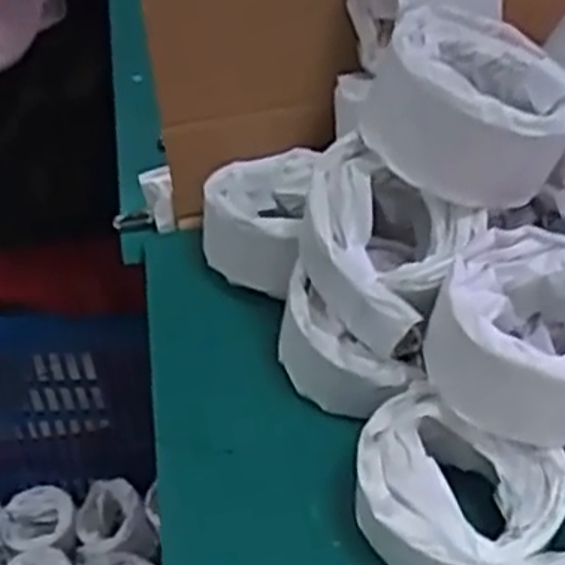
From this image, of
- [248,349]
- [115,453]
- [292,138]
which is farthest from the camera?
[115,453]

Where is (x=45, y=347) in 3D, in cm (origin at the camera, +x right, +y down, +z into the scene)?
(-27.0, 7.4, 105.5)

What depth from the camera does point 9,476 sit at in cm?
124.0

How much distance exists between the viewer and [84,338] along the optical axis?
41.27 inches

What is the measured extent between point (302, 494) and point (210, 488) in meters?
0.06

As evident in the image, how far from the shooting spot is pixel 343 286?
46.4cm

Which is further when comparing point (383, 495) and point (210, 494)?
point (210, 494)

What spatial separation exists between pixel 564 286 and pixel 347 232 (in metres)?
0.10

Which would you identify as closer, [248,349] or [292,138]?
[248,349]

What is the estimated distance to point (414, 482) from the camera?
0.41 meters

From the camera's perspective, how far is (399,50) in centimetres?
46.2

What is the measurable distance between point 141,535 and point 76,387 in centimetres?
21.6

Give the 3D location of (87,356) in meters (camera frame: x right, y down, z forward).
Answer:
(-0.225, 0.085, 1.068)

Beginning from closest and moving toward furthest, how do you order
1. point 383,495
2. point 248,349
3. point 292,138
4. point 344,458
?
1. point 383,495
2. point 344,458
3. point 248,349
4. point 292,138

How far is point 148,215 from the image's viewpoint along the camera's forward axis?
641 mm

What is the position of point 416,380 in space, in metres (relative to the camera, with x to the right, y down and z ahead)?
(0.065, 0.048, 0.455)

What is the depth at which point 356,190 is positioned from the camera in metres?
0.48

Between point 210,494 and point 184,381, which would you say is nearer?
point 210,494

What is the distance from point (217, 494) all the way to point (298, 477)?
4.6 cm

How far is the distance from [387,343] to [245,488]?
111mm

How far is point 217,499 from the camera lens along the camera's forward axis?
1.613 ft

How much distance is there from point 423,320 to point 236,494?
137mm

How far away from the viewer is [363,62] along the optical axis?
0.58m
